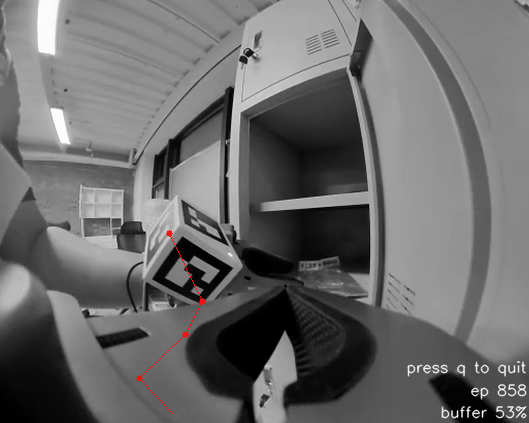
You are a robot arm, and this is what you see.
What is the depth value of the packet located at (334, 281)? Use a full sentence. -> The distance between the lens and the packet located at (334, 281) is 33.7 centimetres.
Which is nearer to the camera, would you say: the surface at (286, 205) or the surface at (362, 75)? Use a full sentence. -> In the depth comparison of the surface at (286, 205) and the surface at (362, 75), the closer one is the surface at (362, 75).
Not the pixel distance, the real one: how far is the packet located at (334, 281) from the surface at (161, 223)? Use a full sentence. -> The packet located at (334, 281) and the surface at (161, 223) sit about 36.9 centimetres from each other.
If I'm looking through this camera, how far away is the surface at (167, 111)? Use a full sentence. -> From the viewpoint of this photo, the surface at (167, 111) is 203.0 centimetres away.
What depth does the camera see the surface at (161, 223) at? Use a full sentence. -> The surface at (161, 223) lies at roughly 14.8 centimetres from the camera.
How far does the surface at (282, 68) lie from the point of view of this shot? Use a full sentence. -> The camera is separated from the surface at (282, 68) by 26.0 centimetres.
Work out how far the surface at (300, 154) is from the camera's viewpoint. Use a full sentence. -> Looking through the camera, the surface at (300, 154) is about 64.6 centimetres away.
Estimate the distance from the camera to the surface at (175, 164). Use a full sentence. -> The surface at (175, 164) sits 271.2 centimetres from the camera.
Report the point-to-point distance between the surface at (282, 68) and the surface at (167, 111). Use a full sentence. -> In the real scene, the surface at (282, 68) and the surface at (167, 111) are separated by 268.3 centimetres, point to point.
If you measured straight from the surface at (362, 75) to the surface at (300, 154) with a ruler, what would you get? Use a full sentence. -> The 3D distance between the surface at (362, 75) and the surface at (300, 154) comes to 48.5 centimetres.
